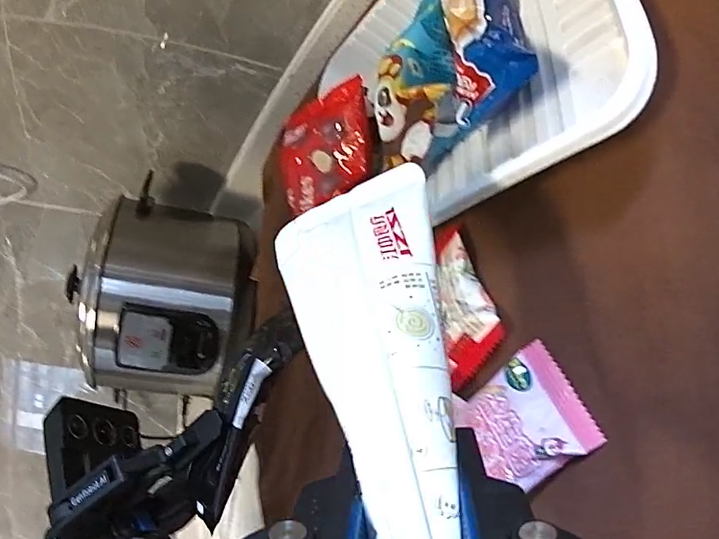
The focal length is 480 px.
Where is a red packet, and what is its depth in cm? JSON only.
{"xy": [469, 318], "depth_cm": 20.5}
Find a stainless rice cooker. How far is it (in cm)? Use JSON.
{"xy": [162, 293], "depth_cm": 48.8}
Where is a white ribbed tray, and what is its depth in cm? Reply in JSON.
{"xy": [588, 29], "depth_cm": 16.9}
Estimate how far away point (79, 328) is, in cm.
47.0
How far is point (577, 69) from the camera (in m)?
0.174
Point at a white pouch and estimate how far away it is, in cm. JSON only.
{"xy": [337, 250], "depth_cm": 11.9}
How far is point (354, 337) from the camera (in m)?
0.103
